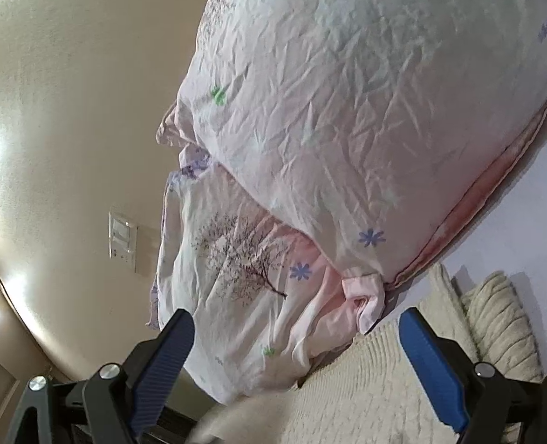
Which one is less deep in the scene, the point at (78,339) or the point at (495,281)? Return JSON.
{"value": "point at (495,281)"}
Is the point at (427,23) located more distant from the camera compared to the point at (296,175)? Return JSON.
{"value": false}
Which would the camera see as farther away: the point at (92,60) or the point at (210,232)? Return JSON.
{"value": "point at (92,60)"}
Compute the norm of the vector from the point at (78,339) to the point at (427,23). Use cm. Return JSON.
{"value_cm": 149.6}
